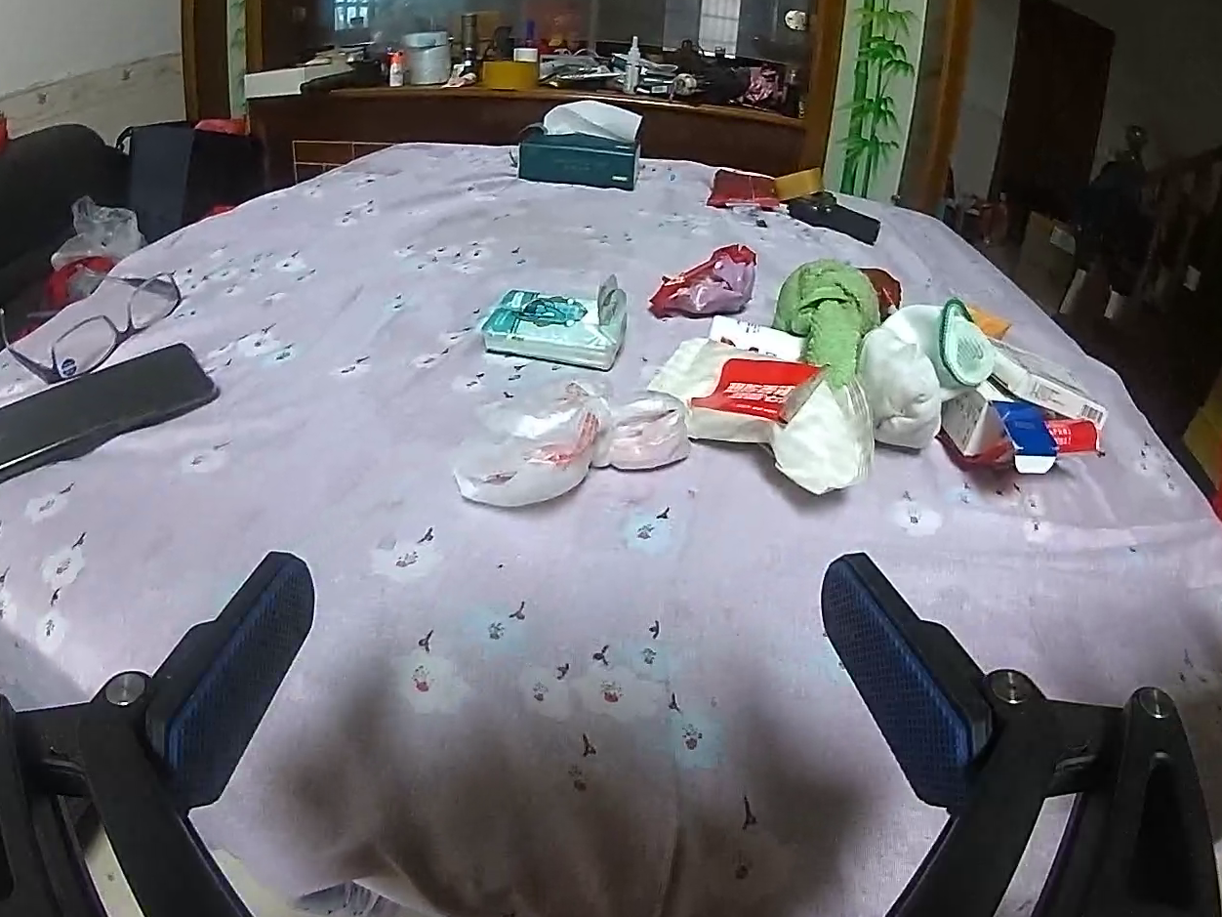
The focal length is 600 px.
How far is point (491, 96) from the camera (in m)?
1.006
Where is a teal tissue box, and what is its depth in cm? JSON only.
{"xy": [579, 145], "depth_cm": 69.2}
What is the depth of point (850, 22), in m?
0.940
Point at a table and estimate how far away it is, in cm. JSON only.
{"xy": [379, 613], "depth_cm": 18.4}
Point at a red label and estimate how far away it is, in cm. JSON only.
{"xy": [754, 398], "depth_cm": 26.6}
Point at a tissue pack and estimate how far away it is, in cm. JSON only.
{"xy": [554, 325], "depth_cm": 33.7}
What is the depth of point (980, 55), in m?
3.235
